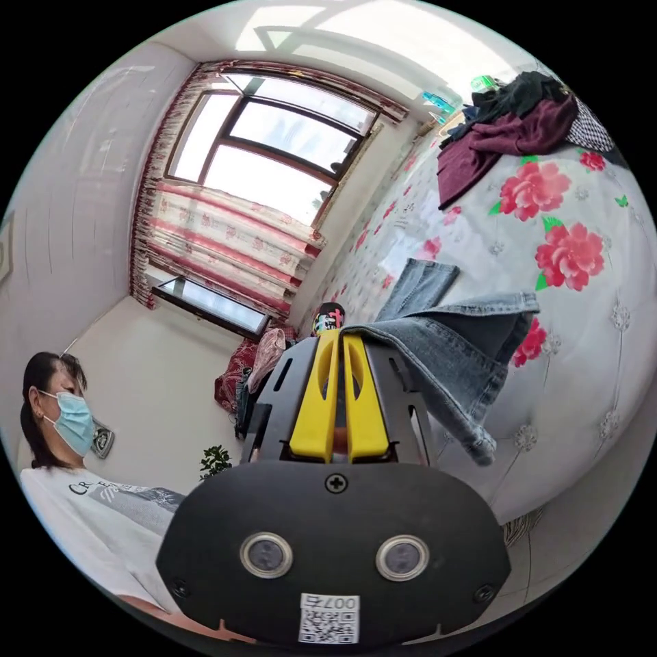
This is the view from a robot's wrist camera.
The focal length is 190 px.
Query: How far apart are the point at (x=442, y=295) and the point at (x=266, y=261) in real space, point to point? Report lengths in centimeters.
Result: 203.8 centimeters
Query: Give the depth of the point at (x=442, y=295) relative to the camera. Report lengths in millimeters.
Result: 441 millimeters
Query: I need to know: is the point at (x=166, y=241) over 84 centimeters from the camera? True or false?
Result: true
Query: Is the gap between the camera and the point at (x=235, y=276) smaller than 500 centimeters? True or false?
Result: true
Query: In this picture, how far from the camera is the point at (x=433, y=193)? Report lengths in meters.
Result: 0.664 meters
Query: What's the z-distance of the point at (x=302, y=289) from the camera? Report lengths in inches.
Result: 91.0 inches
